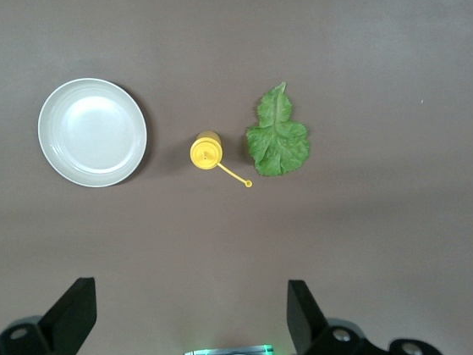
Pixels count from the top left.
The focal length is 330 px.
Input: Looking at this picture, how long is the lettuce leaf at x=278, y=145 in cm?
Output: About 14.2 cm
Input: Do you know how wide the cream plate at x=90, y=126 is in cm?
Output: About 19.8 cm
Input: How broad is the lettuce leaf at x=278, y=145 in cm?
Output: About 9.8 cm
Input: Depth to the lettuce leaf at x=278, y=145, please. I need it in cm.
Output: About 61.0 cm
